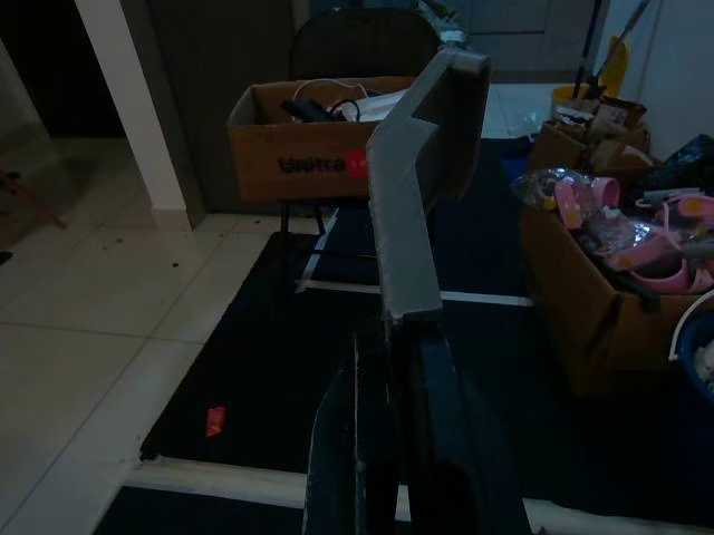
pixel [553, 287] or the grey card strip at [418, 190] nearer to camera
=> the grey card strip at [418, 190]
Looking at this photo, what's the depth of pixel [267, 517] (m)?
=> approximately 0.816 m
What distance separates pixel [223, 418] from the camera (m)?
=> approximately 1.006 m
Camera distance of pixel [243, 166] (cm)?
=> approximately 96.4 cm
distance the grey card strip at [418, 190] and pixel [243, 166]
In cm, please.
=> approximately 91.4 cm
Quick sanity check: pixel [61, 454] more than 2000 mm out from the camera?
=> no
